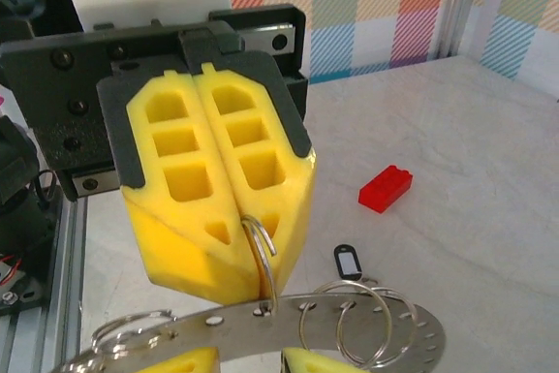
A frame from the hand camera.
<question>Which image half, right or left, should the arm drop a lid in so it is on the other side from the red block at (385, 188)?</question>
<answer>left</answer>
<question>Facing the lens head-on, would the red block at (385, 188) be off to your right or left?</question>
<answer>left</answer>
